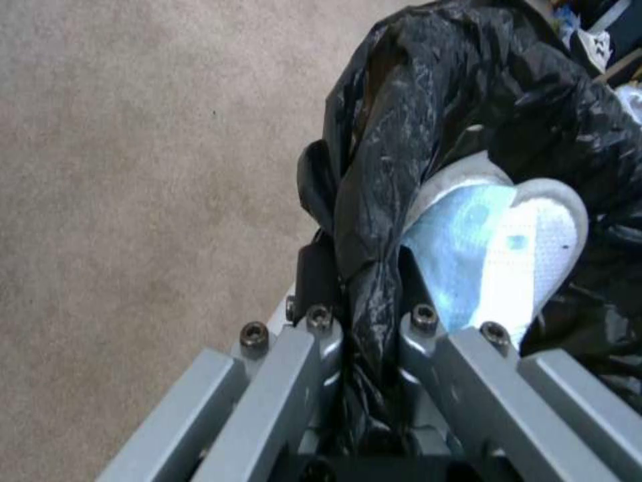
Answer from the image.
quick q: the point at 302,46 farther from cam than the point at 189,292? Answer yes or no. Yes.
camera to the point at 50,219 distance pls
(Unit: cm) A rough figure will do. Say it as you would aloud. Forty-two centimetres.
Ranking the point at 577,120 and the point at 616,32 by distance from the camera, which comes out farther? The point at 616,32.
